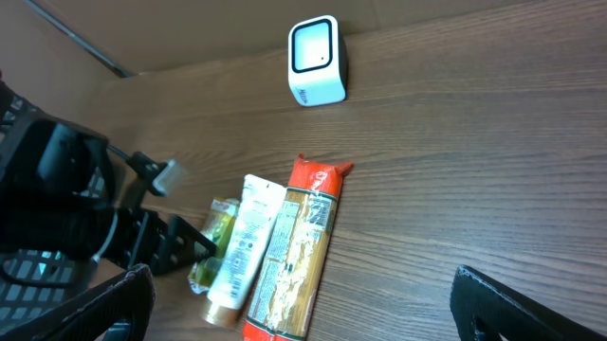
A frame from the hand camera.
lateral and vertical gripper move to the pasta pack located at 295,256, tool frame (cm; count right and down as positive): [-1, 20]
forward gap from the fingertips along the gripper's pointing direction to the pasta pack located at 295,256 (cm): 24
